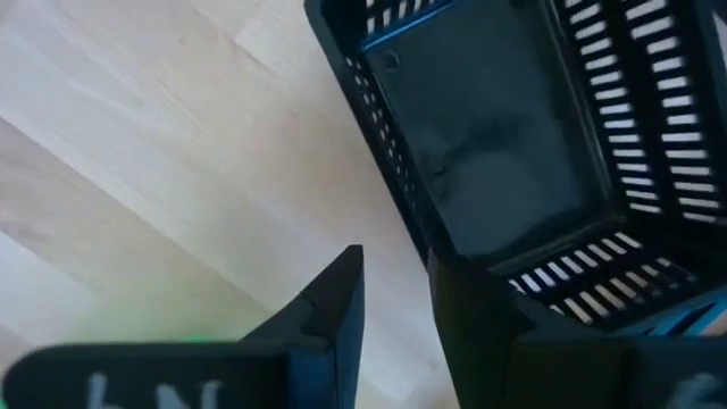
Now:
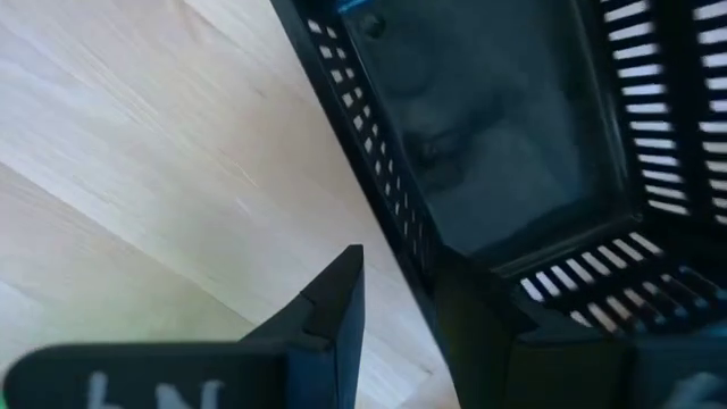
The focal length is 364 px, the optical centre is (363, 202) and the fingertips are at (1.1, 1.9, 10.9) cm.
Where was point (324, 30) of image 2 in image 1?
[354, 63]
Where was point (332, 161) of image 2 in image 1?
[356, 170]
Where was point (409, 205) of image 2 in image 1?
[422, 205]
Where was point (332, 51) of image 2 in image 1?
[360, 80]
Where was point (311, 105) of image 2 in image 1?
[338, 123]
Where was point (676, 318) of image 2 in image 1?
[653, 299]
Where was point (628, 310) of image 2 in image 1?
[614, 295]
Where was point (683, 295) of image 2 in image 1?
[660, 281]
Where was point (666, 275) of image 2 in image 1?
[645, 265]
